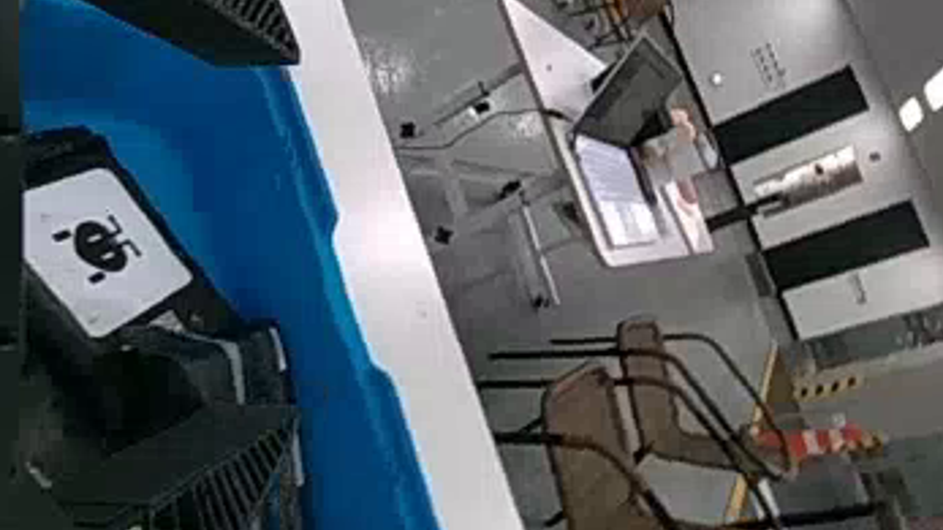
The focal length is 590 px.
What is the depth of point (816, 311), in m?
8.452
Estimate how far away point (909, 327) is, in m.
8.009
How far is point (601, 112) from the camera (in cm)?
120.7
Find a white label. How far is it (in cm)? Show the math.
Pixel: (99, 254)
Opposite edges: (45, 185), (141, 310)
Apparent size = √((141 − 45)² + (310 − 185)²) = 158 px
Real size ≈ 6.5 cm
Distance from the camera = focal length × real size ÷ apparent size = 590 × 6.5 ÷ 158 = 24.3 cm
